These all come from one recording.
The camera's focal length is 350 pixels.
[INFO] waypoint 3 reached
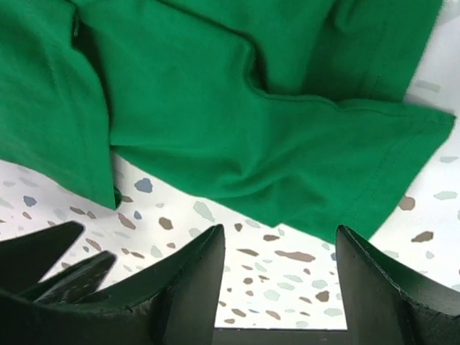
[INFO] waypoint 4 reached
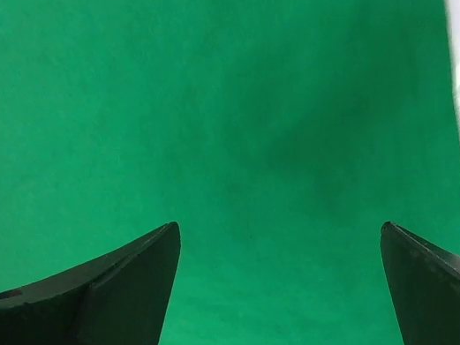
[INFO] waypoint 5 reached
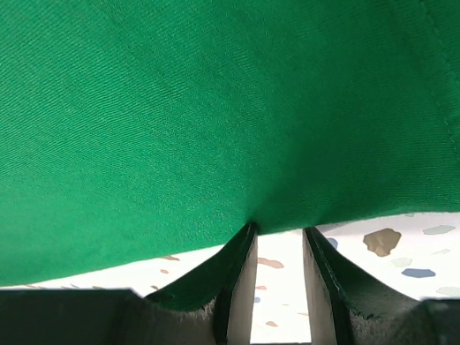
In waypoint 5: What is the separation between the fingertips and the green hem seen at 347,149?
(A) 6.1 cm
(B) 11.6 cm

(A)

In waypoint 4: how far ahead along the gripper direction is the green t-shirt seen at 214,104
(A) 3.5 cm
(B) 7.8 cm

(B)

